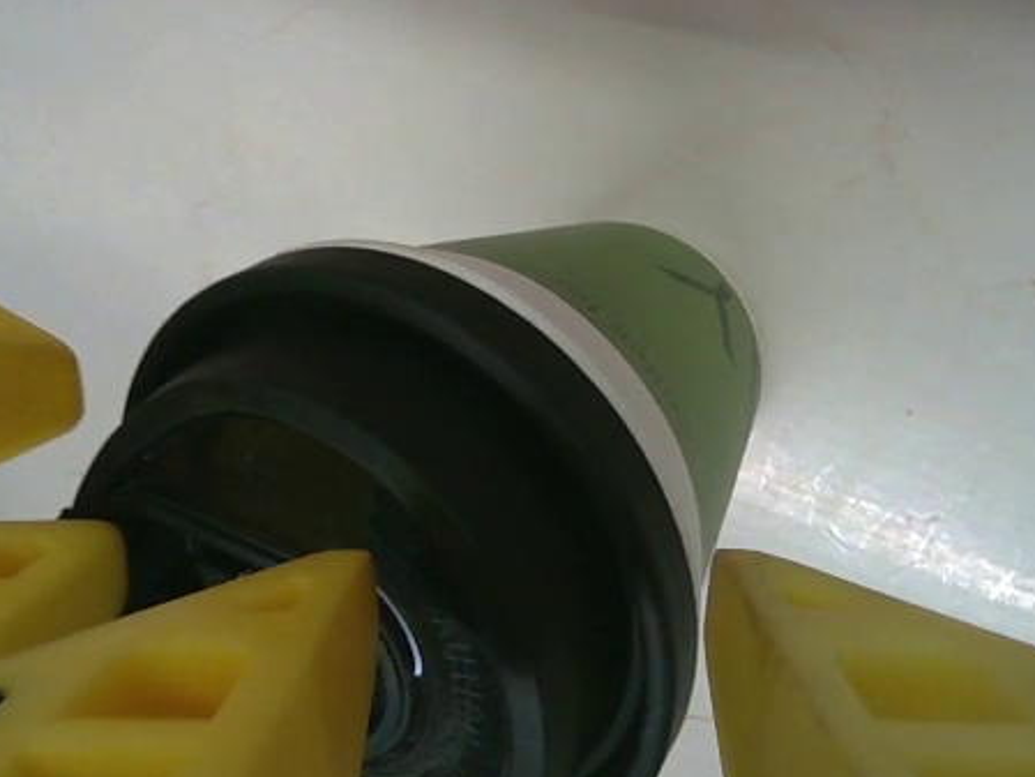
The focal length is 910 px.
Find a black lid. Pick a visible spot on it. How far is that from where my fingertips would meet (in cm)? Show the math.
Where the fingertips would meet: at (543, 596), depth ≈ 9.4 cm
Black lid: at (342, 397), depth ≈ 9.9 cm
Forward = object depth − fingertip depth = 9.9 − 9.4 = 0.5 cm
Right of the fingertips ≈ -2.2 cm
Down from the fingertips ≈ -2.0 cm
Distance = √(forward² + right² + down²) = √(0.5² + (-2.2)² + (-2.0)²) = 3.0 cm
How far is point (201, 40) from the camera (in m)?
0.263
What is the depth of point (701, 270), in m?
0.199
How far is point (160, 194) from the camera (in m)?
0.281
